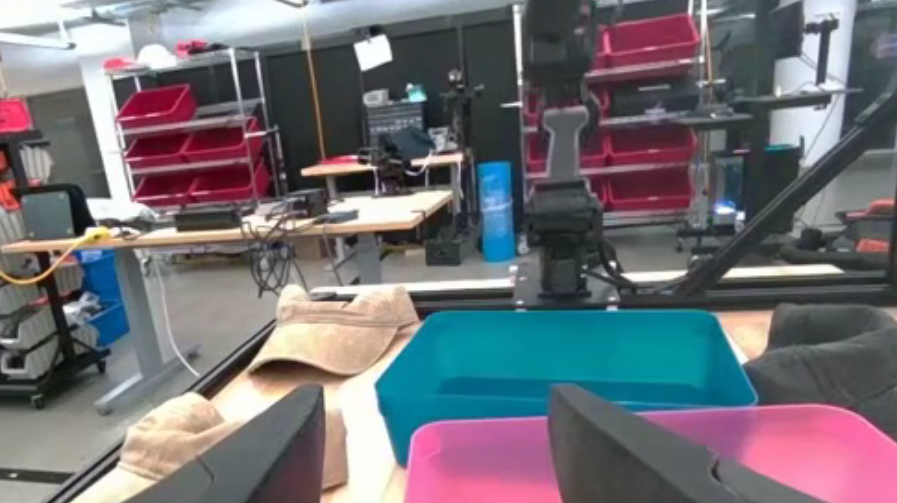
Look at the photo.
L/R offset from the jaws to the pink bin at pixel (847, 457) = 25.1 centimeters to the right.
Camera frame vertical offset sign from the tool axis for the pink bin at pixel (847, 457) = Down.
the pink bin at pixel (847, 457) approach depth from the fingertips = 19.2 centimeters.
